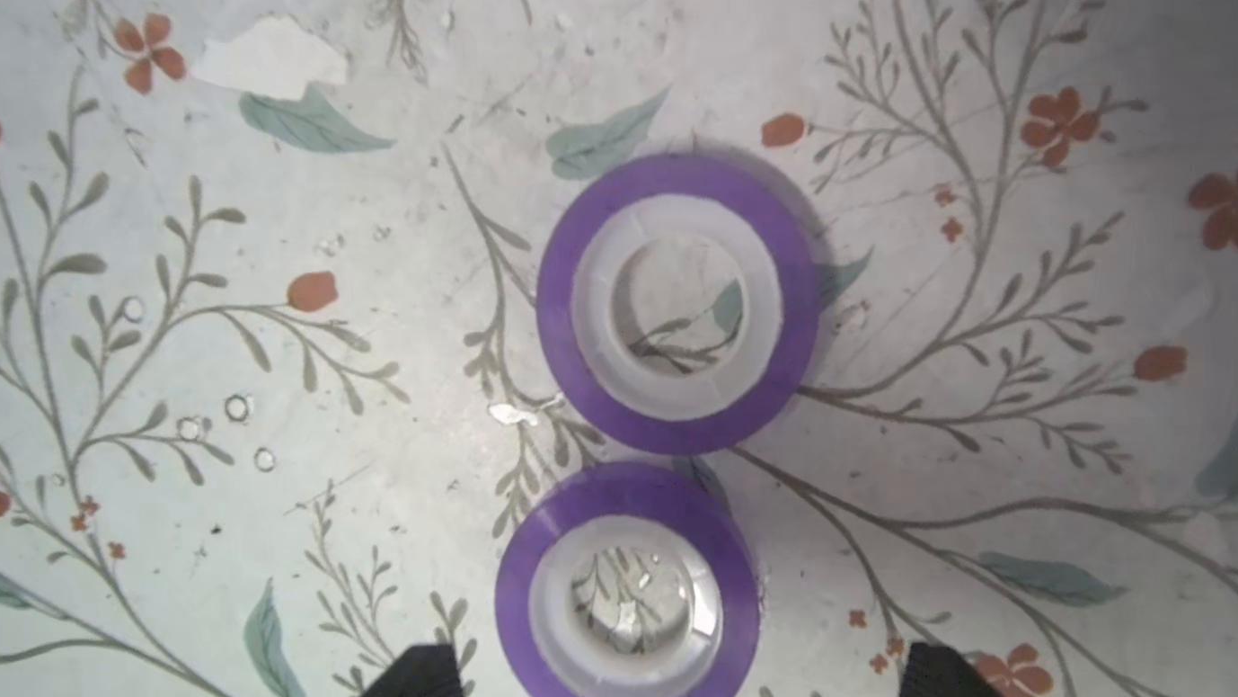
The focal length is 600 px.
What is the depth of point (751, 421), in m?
0.116
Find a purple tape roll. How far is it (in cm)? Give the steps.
Location: (623, 488)
Edges: (496, 602), (758, 602)
Apparent size = 758 - 496 = 262 px
Physical size ≈ 5.6 cm
Distance = focal length × physical size / apparent size = 600 × 5.6 / 262 = 12.8 cm
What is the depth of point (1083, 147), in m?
0.113
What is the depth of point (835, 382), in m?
0.123
